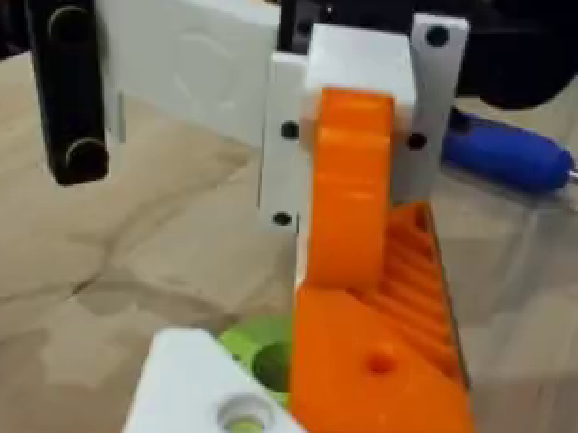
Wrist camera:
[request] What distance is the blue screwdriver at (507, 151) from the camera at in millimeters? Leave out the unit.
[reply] 520
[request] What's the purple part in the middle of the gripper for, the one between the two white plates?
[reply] There's no purple part there; the one in the middle is orange.
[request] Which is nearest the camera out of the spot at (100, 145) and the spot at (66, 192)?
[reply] spot at (100, 145)
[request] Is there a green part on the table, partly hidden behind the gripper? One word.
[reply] Yes
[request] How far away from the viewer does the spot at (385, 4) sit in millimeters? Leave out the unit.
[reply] 204
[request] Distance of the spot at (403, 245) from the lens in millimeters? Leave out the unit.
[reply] 131
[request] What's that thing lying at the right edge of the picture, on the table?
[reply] It looks like a screwdriver with a blue handle.
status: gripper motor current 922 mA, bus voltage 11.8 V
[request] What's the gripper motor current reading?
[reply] The gripper motor current is 922 mA.
